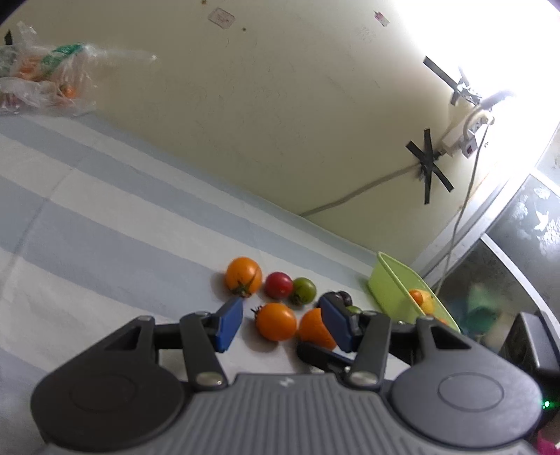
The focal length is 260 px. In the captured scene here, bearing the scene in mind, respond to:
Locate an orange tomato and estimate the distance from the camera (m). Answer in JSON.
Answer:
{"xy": [275, 321], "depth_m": 0.183}

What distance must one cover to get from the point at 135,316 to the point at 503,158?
3.008 feet

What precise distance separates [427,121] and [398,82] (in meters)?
0.121

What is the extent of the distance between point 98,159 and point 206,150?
19.6cm

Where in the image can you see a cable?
[350,195]

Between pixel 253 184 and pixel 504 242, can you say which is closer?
pixel 253 184

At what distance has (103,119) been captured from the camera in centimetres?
29.5

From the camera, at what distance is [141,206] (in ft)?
0.709

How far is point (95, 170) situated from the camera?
204 millimetres

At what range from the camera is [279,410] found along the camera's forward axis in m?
0.048

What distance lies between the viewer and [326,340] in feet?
0.632

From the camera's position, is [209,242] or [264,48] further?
[264,48]

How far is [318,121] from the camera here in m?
0.408

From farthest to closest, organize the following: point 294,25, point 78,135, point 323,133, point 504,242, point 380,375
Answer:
1. point 504,242
2. point 323,133
3. point 294,25
4. point 78,135
5. point 380,375

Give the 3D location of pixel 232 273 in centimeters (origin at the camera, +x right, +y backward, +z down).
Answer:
(-4.3, -20.3, 2.6)

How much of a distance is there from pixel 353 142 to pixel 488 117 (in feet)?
1.093

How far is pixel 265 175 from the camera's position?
17.66 inches

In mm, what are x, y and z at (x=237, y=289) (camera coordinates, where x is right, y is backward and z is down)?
(-40, -202, 39)

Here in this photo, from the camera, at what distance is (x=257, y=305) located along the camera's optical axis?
0.217 m
